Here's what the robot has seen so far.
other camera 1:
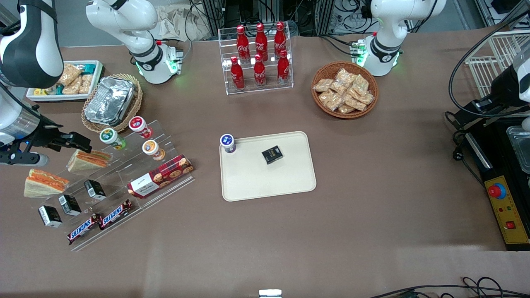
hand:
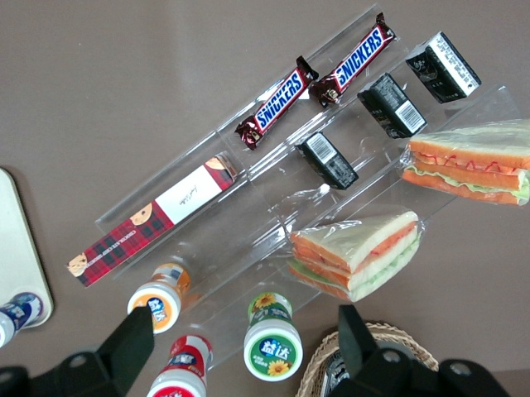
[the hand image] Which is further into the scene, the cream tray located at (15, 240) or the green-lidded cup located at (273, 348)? the cream tray
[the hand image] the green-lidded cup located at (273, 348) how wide 52 millimeters
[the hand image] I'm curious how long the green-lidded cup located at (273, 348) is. 93 millimeters
